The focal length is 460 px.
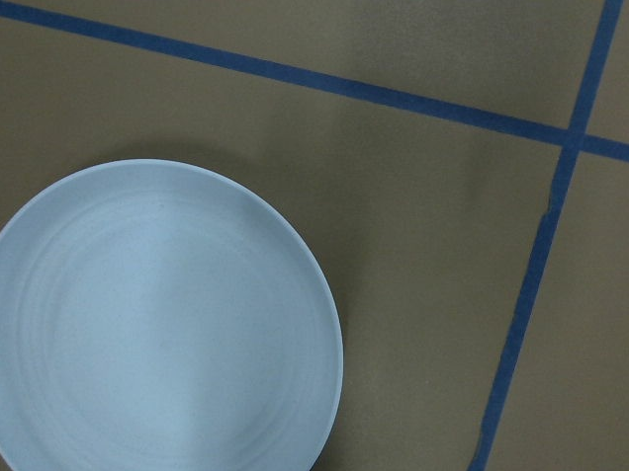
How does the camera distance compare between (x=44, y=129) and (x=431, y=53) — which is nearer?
(x=431, y=53)

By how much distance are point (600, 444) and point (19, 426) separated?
1.160 ft

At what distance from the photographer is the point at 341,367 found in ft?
0.84

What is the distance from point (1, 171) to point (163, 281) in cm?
12.9

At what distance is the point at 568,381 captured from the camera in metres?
0.27

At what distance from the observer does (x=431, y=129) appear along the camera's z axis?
0.27 metres

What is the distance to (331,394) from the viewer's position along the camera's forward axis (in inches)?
10.27

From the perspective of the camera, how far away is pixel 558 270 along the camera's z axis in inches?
10.62

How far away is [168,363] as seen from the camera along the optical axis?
286mm

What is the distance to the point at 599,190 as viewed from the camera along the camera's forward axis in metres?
0.27

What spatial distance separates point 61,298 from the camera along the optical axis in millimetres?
283

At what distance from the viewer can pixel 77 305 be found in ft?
0.93

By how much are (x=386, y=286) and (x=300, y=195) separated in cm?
7.7

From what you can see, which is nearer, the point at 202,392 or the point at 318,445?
the point at 318,445

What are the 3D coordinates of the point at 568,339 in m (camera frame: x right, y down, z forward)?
(0.151, 0.062, 0.272)

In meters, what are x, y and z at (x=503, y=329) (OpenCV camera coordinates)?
(0.114, 0.057, 0.275)

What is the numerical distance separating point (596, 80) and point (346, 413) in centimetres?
24.7

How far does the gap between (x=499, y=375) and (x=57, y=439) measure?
275 mm

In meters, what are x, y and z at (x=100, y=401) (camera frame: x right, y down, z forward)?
(-0.135, 0.105, 0.288)

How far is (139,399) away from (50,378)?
0.186ft
